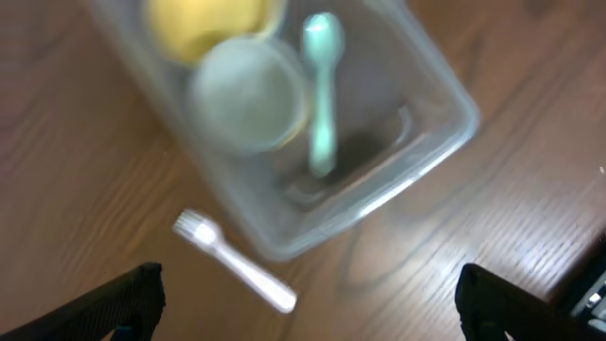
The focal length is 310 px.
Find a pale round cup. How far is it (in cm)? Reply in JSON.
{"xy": [248, 93], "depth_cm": 20.7}
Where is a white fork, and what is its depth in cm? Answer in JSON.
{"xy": [232, 260], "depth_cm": 34.5}
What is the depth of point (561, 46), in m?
0.28
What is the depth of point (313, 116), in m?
0.32
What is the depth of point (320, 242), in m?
0.33
